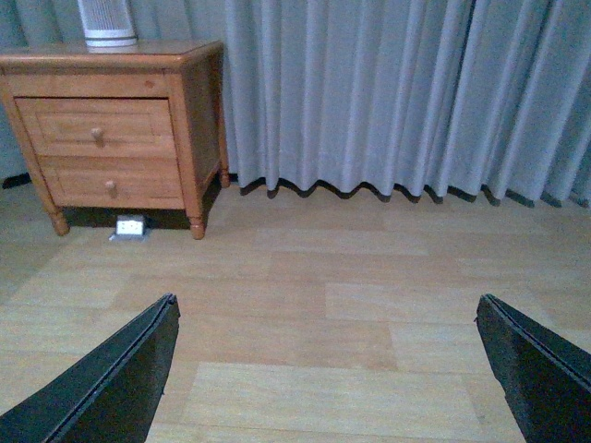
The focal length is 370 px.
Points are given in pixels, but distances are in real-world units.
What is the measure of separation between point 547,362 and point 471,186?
1.30 m

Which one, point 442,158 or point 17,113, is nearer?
point 17,113

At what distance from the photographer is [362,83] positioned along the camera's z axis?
1092 millimetres

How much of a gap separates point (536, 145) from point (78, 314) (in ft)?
4.46

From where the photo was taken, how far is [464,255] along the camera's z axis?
3.443ft

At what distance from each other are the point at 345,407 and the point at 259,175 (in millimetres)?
877

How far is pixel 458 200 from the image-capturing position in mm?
1334

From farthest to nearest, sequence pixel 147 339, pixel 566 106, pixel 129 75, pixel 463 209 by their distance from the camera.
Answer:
pixel 463 209, pixel 566 106, pixel 129 75, pixel 147 339

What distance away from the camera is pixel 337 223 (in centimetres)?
119.1

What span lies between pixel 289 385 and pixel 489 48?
1.03m

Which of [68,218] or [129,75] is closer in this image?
[129,75]

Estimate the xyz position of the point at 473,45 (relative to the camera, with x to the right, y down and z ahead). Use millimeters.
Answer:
(479, -486, 982)

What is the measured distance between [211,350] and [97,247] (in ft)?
1.76

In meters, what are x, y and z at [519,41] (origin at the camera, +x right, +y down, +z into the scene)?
(0.606, -0.501, 0.986)

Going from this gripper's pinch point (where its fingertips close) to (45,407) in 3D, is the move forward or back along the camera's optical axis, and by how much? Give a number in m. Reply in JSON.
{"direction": "back", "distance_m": 0.038}

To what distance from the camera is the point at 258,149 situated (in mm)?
1264

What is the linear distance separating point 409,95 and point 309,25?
0.35 m

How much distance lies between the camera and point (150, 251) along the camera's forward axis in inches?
40.97

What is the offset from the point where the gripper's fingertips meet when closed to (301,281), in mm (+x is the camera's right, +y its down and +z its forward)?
(7, 119, 842)

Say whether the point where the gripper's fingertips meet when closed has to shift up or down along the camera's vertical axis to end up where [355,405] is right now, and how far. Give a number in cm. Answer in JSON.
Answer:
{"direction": "down", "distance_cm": 30.0}

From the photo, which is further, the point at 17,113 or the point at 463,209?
the point at 463,209

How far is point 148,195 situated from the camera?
1.00m

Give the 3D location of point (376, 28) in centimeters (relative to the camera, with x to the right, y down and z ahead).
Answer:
(22.6, -55.4, 102.3)

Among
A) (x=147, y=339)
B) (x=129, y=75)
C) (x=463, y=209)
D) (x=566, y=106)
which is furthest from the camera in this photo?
(x=463, y=209)

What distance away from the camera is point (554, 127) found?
1064 mm

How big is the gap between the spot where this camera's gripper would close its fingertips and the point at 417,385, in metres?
0.69

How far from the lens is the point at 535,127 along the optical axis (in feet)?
3.67
